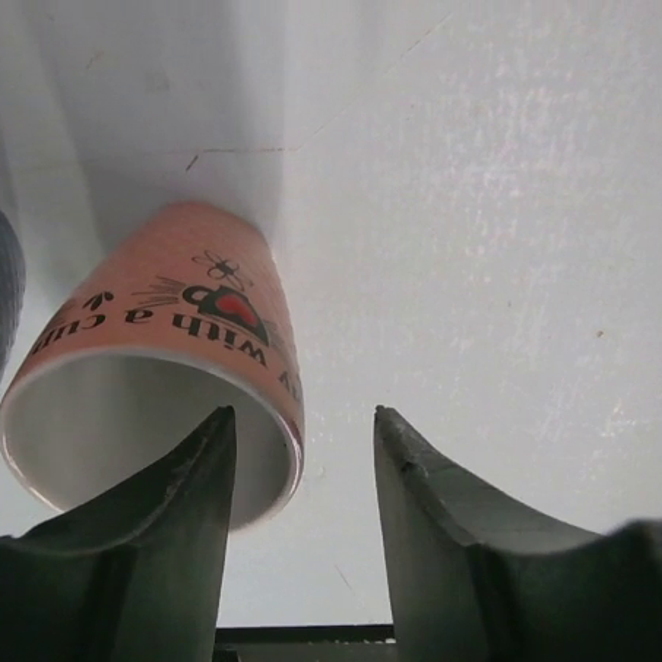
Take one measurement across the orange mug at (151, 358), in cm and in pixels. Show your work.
True size ≈ 5.7 cm
Edges: (34, 345), (298, 376)
Apparent size = √((298 − 34)² + (376 − 345)²) = 266 px
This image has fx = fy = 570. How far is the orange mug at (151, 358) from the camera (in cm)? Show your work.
Depth = focal length × true size / apparent size = 570 × 5.7 / 266 = 12.2 cm
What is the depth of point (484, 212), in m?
0.19
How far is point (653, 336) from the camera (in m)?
0.22
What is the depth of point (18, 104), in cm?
16.3
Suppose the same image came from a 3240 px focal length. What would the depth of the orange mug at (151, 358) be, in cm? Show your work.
Depth = focal length × true size / apparent size = 3240 × 5.7 / 266 = 69.4 cm
